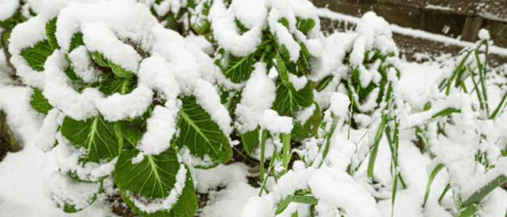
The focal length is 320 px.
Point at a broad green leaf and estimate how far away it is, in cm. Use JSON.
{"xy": [201, 133], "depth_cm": 81.1}
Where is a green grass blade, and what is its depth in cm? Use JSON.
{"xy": [376, 146], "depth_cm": 78.9}
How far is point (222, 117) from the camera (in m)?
0.818
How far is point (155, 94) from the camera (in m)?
0.751
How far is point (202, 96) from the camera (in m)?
0.797
